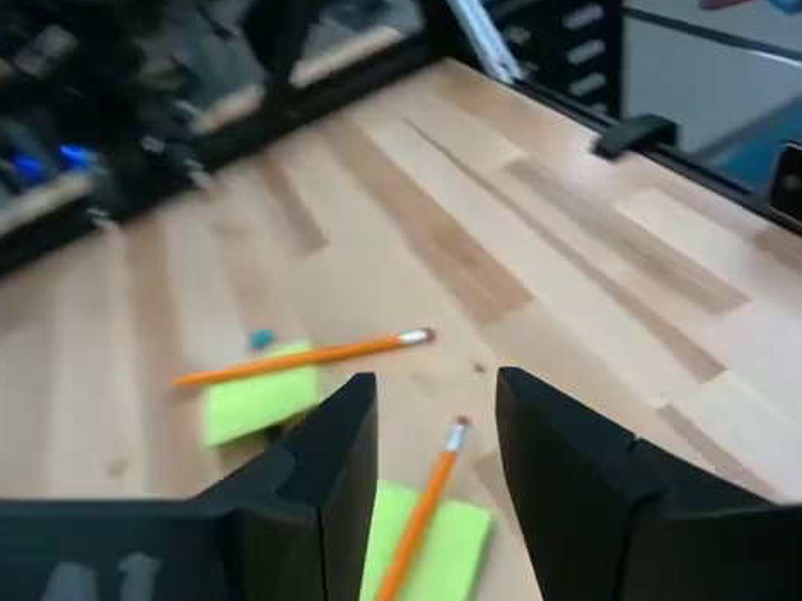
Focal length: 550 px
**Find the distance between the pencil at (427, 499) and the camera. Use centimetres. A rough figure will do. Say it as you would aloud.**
Twenty-six centimetres.

